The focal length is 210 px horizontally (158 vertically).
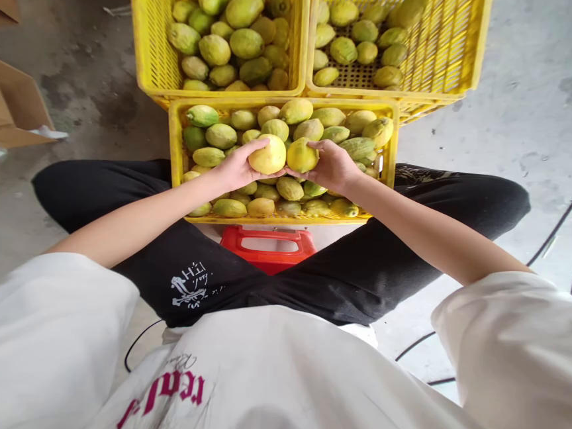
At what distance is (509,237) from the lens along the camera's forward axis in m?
0.875

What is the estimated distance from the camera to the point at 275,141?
0.311 metres

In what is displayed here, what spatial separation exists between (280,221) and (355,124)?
31.7cm

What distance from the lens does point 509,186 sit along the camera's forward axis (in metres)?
0.279

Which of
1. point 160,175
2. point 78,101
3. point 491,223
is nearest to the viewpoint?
point 491,223

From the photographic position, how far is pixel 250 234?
2.022ft

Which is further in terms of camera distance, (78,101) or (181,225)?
(78,101)

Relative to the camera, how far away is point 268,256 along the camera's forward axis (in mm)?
493

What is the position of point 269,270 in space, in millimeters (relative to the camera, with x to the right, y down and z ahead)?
(-36, 160, 442)

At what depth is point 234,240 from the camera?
0.588 m

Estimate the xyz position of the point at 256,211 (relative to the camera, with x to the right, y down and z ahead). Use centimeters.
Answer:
(-7.1, -1.0, 47.3)

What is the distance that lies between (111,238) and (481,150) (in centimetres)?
107.0

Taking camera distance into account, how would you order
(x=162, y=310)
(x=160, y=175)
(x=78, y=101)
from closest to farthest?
(x=162, y=310)
(x=160, y=175)
(x=78, y=101)

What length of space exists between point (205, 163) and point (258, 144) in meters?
0.197

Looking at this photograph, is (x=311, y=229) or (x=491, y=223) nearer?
(x=491, y=223)

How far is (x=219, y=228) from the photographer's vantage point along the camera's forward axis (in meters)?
0.721

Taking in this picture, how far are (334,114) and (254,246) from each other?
0.562 metres

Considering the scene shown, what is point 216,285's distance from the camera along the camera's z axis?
332mm

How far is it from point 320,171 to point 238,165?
0.139 m

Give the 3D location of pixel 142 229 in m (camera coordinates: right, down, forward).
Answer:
(-0.165, 0.023, 0.221)

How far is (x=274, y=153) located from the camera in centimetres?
31.1

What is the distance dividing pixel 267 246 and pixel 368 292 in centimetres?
45.5

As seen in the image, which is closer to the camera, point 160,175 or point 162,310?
point 162,310
